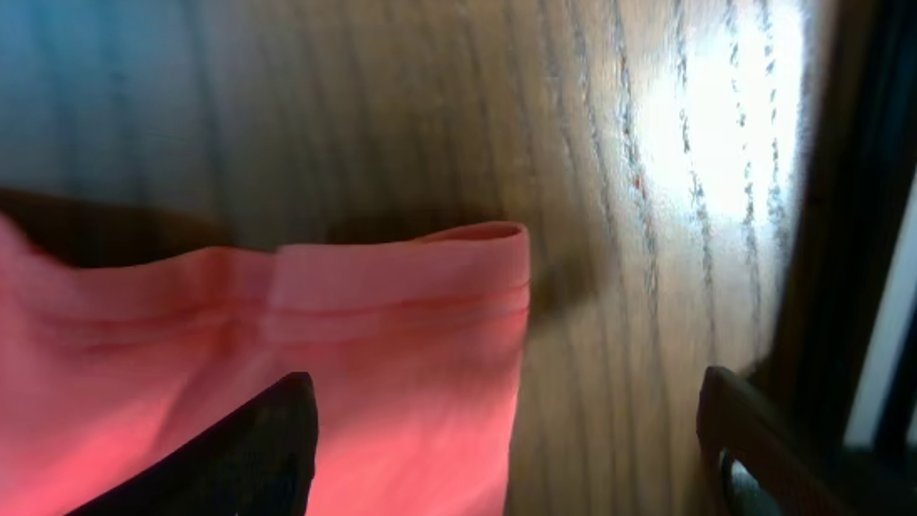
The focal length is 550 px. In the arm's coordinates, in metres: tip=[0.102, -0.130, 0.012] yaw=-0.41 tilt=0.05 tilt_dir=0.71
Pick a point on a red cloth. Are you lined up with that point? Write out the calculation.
Red cloth: pixel (124, 352)
Spot straight below the gripper: (501, 344)
Gap right in the picture ≈ -0.083 m
Gap up in the picture ≈ -0.004 m
Picture right, in the arm's axes = (cos(yaw), sin(yaw)) = (cos(-0.41), sin(-0.41)) = (0.917, -0.399)
Picture up, in the arm's axes = (-sin(yaw), cos(yaw)) = (0.399, 0.917)
Move = gap right × picture right + gap up × picture up = -0.083 × (0.917, -0.399) + (-0.004) × (0.399, 0.917) = (-0.078, 0.029) m
Target = tip + move = (0.102, -0.130) + (-0.078, 0.029) = (0.024, -0.101) m
Length of the move = √((-0.078)² + 0.029²) = 0.083 m
Lined up (within 0.02 m)? 0.083 ≥ 0.02, so no
